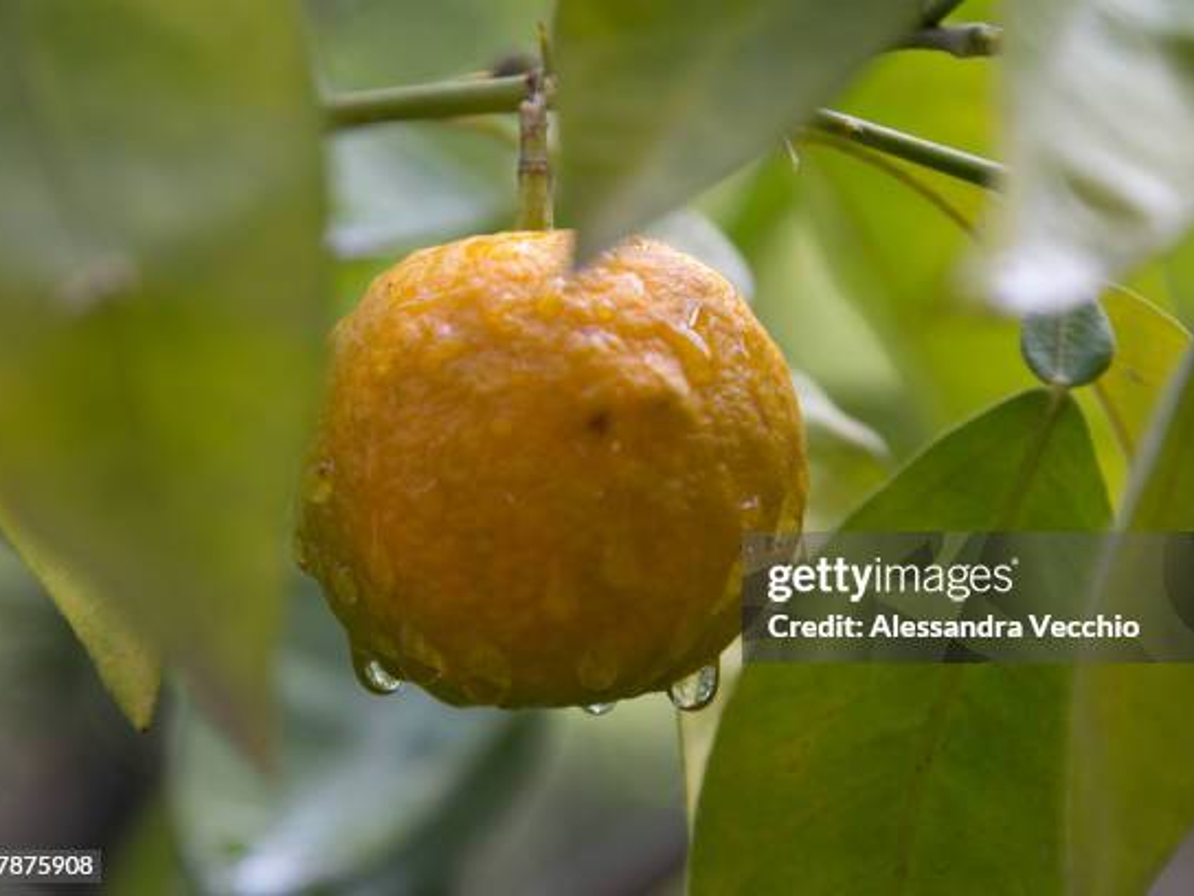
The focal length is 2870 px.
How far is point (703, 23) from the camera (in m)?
0.326
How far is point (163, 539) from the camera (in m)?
0.296
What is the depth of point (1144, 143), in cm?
32.8
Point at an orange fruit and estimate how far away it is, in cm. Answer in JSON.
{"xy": [545, 468], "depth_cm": 38.4}
